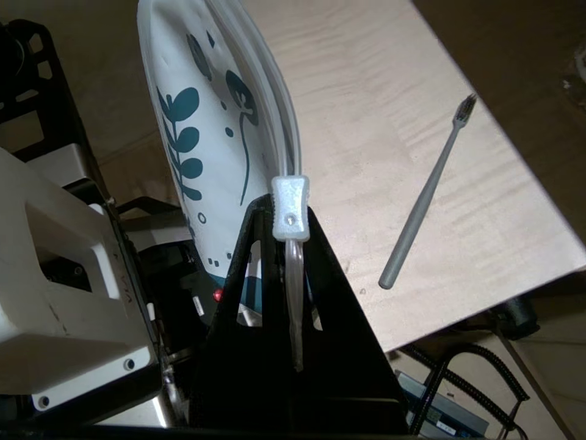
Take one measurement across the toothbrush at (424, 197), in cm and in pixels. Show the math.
Real span ≈ 17.8 cm
Edge pixels: (383, 288), (472, 94)
Apparent span = sqrt((472 - 383)^2 + (288 - 94)^2) = 213 px
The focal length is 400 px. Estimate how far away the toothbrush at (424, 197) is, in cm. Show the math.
Distance from the camera = focal length * real span / apparent span = 400 * 17.8 / 213 = 33.4 cm
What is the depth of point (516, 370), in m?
0.912
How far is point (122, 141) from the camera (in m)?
1.280
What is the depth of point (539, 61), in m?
0.337
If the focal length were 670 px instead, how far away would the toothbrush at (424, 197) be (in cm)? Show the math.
Distance from the camera = focal length * real span / apparent span = 670 * 17.8 / 213 = 56.0 cm
